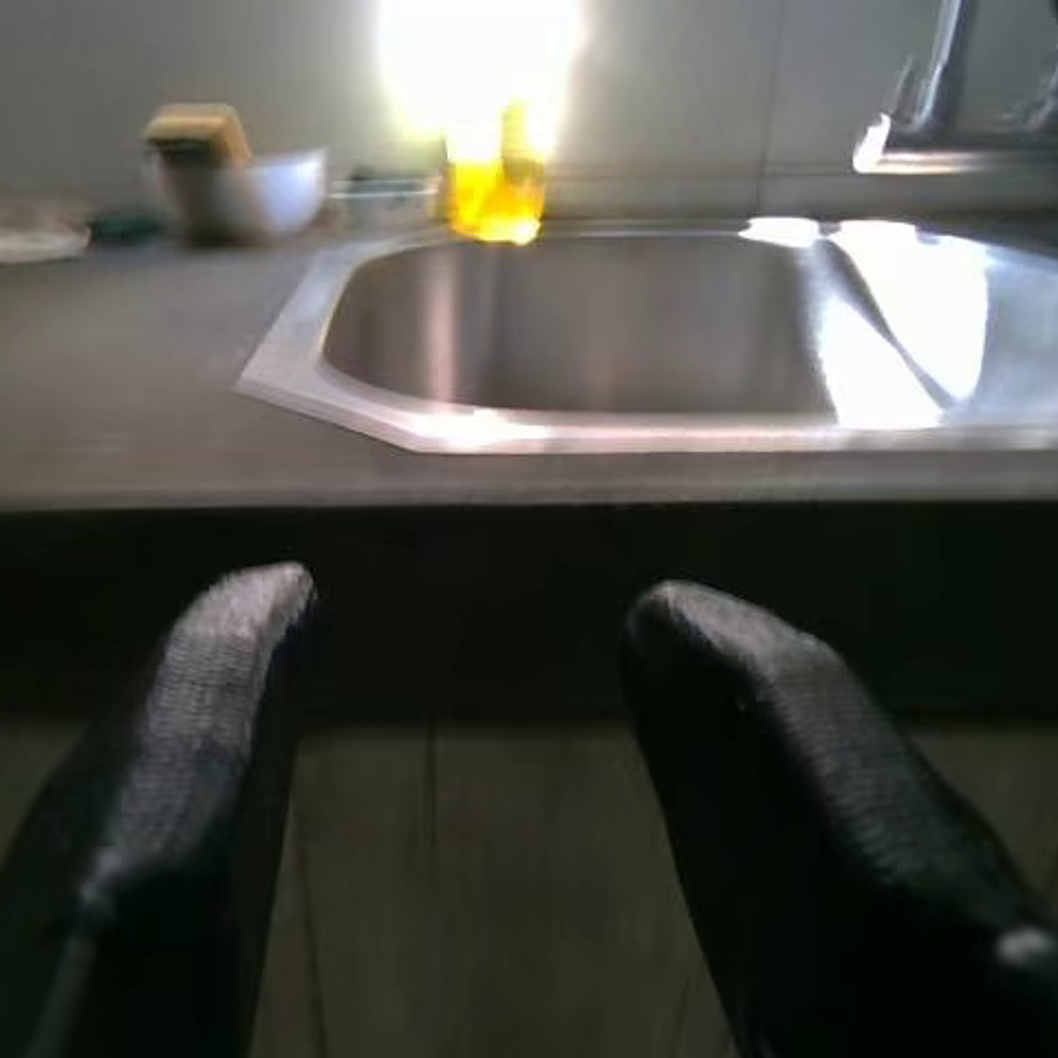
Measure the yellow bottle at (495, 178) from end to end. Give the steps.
Physical size ≈ 8.4 cm
Opposite edges: (495, 126), (495, 241)
Apparent size = 241 − 126 = 115 px
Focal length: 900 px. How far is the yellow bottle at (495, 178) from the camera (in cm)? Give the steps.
Depth = focal length × physical size ÷ apparent size = 900 × 8.4 ÷ 115 = 65.7 cm
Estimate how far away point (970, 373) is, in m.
0.617
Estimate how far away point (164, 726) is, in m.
0.065
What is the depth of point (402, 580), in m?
0.260
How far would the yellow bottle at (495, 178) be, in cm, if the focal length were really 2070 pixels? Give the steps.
Depth = focal length × physical size ÷ apparent size = 2070 × 8.4 ÷ 115 = 151.2 cm
